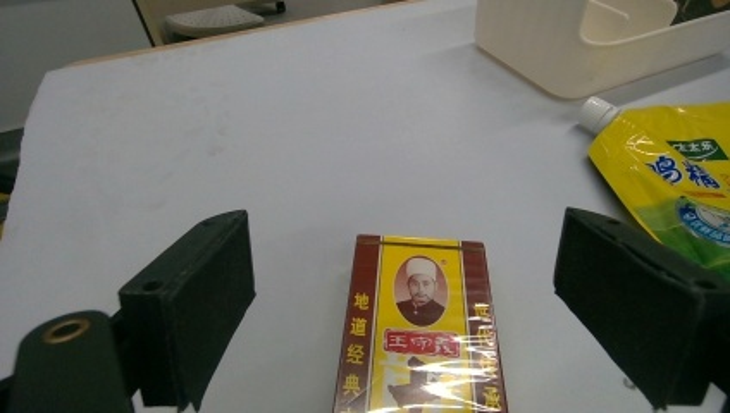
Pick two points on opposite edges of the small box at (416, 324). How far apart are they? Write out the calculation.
True size ≈ 5.8 cm
Edge pixels: (345, 324), (494, 324)
Size in pixels = 494 - 345 = 149 px
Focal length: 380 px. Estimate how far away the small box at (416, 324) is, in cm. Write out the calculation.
Distance = focal length * true size / size in pixels = 380 * 5.8 / 149 = 14.8 cm
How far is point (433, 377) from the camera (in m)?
0.130
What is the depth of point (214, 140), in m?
0.262
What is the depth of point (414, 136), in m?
0.264
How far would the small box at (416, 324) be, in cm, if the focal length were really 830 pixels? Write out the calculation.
Distance = focal length * true size / size in pixels = 830 * 5.8 / 149 = 32.3 cm
